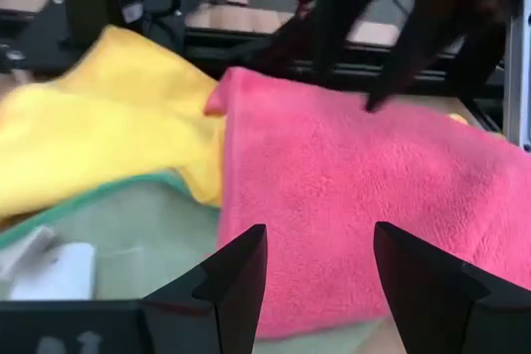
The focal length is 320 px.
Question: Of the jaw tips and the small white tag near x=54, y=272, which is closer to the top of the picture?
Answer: The jaw tips are closer to the top edge than the small white tag near x=54, y=272.

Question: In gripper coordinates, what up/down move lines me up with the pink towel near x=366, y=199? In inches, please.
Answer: The up/down move of the end effector in its own frame that lines it up with the pink towel near x=366, y=199 is 1.0 inches down.

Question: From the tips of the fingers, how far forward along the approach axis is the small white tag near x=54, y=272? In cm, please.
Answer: I'd say 2.7 centimeters.

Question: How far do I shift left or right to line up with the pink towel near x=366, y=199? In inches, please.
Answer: Something like 1.5 inches right.

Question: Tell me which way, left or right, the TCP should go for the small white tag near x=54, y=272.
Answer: Pretty sure it's left.

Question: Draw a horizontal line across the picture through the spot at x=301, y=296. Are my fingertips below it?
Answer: No.

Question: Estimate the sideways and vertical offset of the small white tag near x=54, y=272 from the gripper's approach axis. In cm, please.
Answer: It's 11.9 centimeters left and 3.5 centimeters down in the gripper's frame.

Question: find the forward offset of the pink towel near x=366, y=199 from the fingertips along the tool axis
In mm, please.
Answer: It's 92 millimeters.

